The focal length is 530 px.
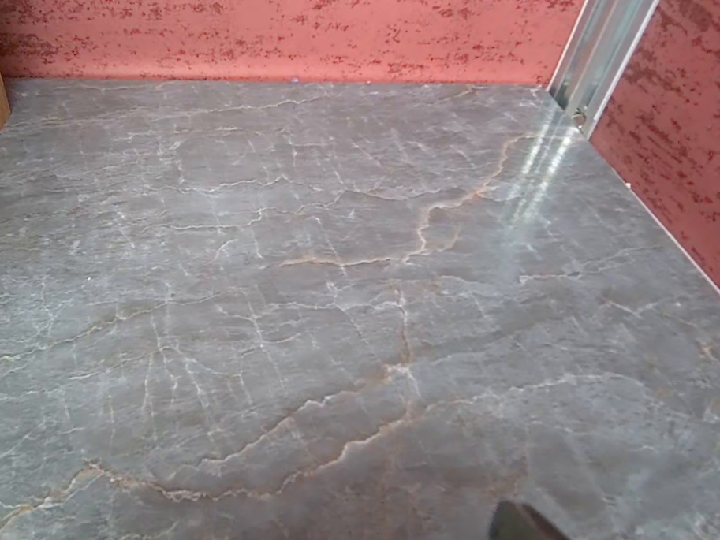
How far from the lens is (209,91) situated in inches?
14.98

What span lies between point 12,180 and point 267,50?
231 mm

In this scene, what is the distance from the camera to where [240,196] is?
31.1cm

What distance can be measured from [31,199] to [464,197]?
0.861ft

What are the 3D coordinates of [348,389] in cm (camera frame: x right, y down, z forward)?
(-0.8, 4.9, 24.4)

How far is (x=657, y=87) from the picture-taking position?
1.469 ft

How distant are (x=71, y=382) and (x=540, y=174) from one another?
0.310 m

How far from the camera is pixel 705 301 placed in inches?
12.94

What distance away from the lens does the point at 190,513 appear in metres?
0.192

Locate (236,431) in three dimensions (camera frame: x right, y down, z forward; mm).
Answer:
(-53, 62, 217)

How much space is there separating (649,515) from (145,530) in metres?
0.189

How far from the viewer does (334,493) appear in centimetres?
21.2

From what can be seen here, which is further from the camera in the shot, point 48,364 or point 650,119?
point 650,119

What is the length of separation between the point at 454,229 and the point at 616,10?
0.237m

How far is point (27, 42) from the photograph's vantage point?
0.365m

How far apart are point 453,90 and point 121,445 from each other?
1.149 feet

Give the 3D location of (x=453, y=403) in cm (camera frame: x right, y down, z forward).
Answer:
(3.6, 5.3, 25.1)

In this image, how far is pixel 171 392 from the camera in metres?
0.220

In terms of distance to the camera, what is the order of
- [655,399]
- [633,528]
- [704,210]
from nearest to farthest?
[633,528], [655,399], [704,210]

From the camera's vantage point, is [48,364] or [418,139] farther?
[418,139]

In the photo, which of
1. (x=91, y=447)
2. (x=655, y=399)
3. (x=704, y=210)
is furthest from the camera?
(x=704, y=210)

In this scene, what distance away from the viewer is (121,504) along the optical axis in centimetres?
18.7
